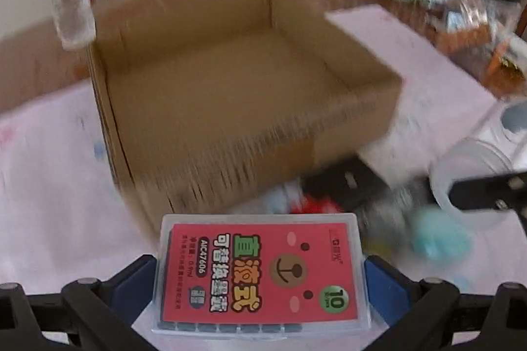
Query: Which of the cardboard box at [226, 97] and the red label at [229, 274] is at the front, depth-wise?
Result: The red label.
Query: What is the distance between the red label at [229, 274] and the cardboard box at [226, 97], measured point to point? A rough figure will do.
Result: Roughly 27 cm.
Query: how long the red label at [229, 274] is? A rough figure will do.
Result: Roughly 7 cm.
